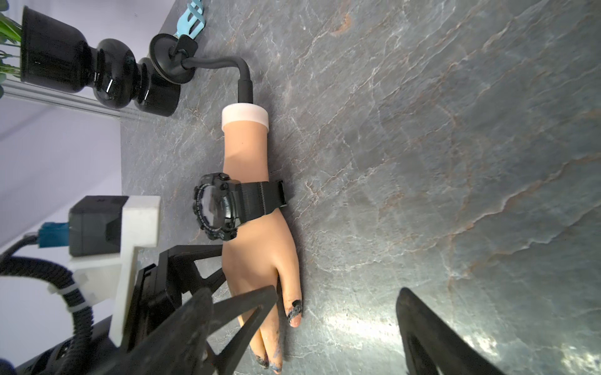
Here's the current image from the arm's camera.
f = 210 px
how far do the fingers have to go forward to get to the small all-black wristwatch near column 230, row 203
85 mm
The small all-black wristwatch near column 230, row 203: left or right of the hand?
Left
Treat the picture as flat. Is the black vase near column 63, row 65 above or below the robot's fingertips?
Above
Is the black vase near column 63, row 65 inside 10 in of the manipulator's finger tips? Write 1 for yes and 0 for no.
0
